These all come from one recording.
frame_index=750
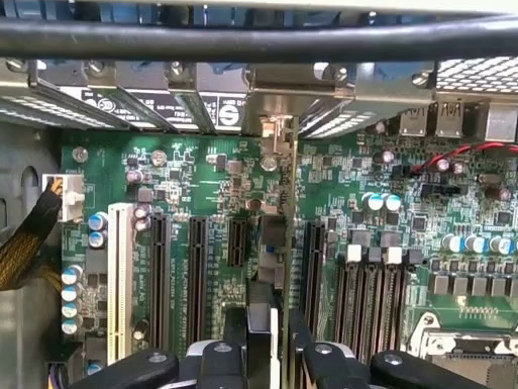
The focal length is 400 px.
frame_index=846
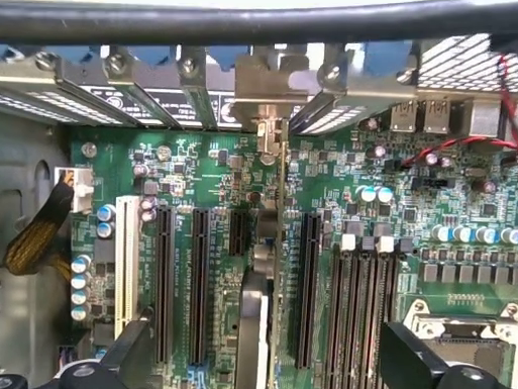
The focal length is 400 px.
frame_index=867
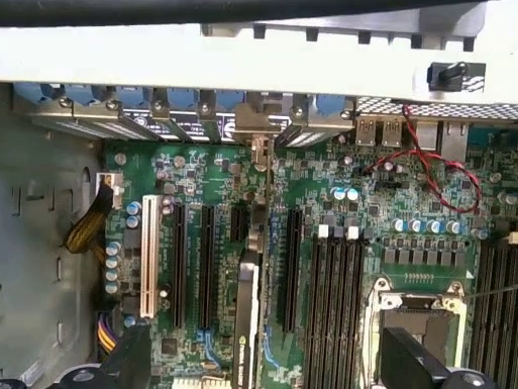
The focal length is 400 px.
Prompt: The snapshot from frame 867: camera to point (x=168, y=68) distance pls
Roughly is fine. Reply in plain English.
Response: The photo places point (x=168, y=68) at a depth of 13 cm.

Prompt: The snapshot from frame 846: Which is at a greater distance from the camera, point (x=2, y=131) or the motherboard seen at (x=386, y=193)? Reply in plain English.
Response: Looking at point (x=2, y=131) and the motherboard seen at (x=386, y=193), the one further back is the motherboard seen at (x=386, y=193).

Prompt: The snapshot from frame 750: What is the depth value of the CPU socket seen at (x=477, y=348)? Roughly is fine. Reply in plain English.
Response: From where the picture was taken, the CPU socket seen at (x=477, y=348) is about 22 cm away.

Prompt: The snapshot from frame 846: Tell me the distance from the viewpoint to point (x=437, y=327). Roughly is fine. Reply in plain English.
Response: The range from the camera to point (x=437, y=327) is 23 cm.

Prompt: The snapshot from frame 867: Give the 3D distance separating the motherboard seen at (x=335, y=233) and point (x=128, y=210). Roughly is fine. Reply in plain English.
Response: The distance of the motherboard seen at (x=335, y=233) from point (x=128, y=210) is about 14 cm.

